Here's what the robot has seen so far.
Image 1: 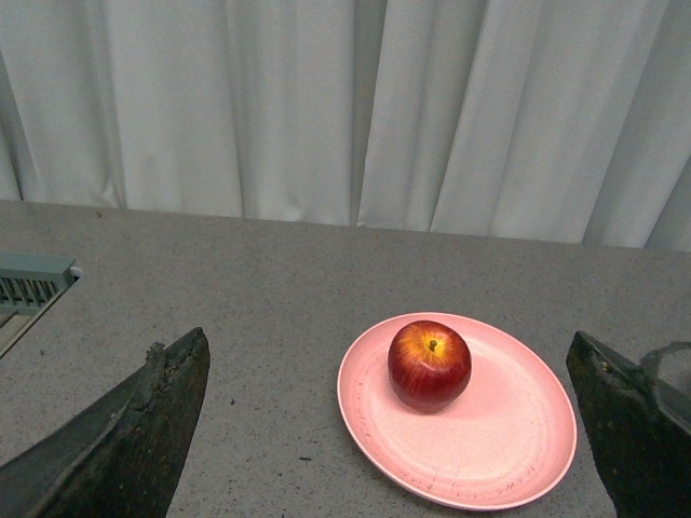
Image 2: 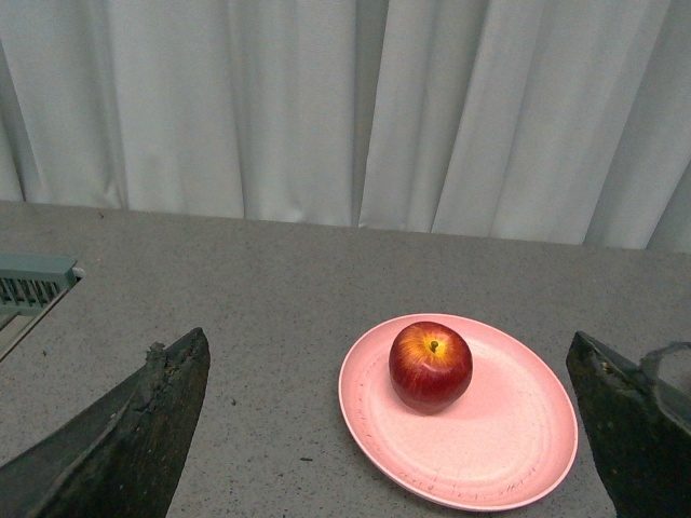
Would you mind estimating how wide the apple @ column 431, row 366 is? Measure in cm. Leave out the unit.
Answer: 8.1
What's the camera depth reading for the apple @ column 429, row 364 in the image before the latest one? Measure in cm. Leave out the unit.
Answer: 38.8
